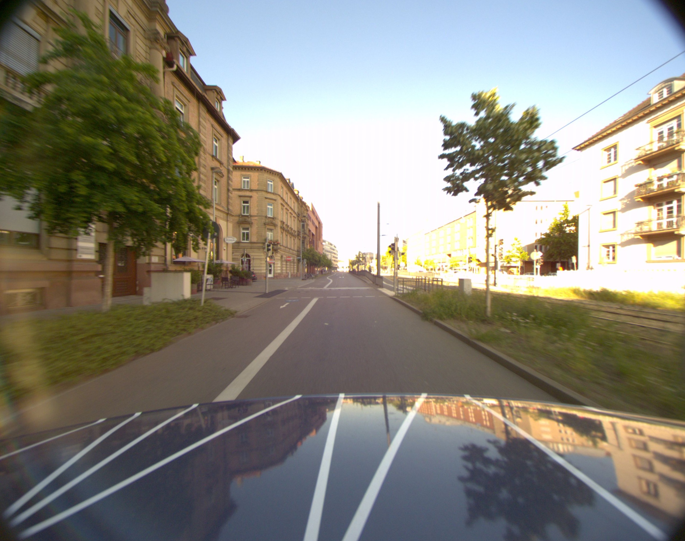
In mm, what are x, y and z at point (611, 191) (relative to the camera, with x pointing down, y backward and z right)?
(-7638, -23784, 26102)

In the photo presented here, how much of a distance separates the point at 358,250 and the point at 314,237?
2906 centimetres

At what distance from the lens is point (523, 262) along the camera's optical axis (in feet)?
170

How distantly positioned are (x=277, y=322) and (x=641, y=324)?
1146cm

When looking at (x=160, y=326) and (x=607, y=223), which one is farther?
(x=607, y=223)

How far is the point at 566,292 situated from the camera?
14509 millimetres

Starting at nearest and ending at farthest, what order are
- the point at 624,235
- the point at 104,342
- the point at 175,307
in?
the point at 104,342 < the point at 175,307 < the point at 624,235

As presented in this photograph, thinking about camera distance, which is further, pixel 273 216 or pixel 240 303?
pixel 273 216

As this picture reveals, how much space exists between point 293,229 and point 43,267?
3958 cm

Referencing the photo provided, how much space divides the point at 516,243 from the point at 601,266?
19.8 m

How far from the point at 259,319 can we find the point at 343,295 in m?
6.97

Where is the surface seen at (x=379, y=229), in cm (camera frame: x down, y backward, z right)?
(-375, -2262, 342)

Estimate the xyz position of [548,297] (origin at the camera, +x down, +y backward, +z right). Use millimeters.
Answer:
(1592, -14426, 12154)

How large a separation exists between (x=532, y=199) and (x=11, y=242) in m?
66.4

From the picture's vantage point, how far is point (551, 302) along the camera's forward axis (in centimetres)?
1267

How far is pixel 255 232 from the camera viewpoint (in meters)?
34.5

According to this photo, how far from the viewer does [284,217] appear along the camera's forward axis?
1575 inches

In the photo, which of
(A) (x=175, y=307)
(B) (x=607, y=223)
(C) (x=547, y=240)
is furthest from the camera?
(C) (x=547, y=240)

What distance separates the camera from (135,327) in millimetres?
5430

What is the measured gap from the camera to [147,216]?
5625mm

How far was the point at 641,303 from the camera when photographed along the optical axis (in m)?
10.3

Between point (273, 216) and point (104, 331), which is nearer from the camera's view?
point (104, 331)

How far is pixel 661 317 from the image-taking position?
8780 mm
